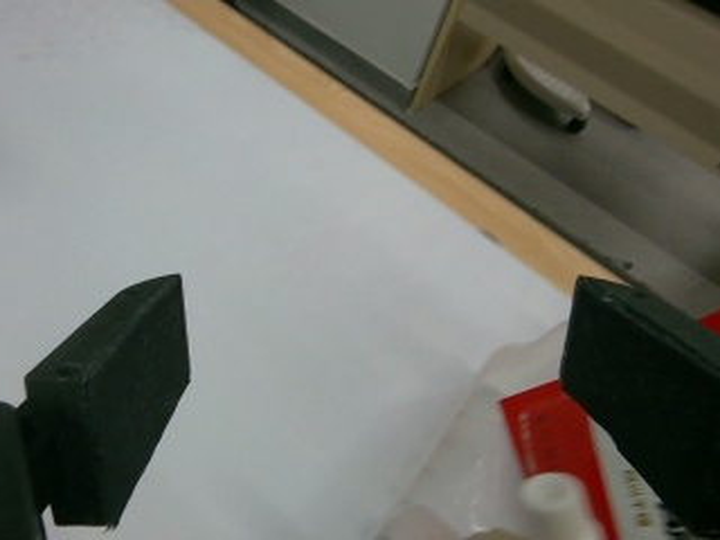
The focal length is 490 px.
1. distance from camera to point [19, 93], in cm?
40.4 centimetres.
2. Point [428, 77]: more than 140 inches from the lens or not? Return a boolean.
False
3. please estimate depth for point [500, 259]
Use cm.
44.0 centimetres.
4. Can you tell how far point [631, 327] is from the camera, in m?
0.084 metres.
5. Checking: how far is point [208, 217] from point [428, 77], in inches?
52.0 inches.
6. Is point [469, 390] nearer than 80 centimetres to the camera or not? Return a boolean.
True
